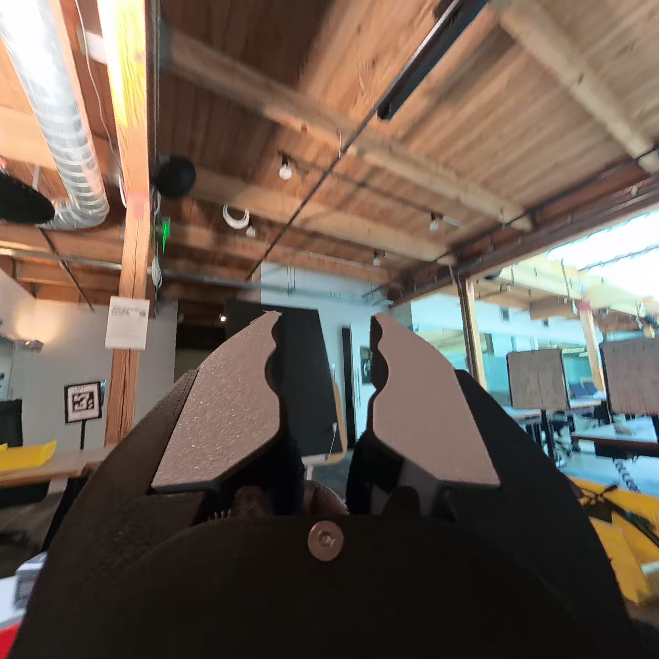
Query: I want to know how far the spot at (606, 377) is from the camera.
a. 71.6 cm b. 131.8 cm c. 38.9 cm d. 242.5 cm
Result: b
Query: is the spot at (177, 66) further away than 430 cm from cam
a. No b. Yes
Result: a
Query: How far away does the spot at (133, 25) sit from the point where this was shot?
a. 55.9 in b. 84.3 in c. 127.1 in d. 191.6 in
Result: a
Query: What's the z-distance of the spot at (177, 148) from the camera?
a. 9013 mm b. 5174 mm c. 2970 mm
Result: c
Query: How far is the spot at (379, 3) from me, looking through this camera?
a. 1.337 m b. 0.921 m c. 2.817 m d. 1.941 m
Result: d
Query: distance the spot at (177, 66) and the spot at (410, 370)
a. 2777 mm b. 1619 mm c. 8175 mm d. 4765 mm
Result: a
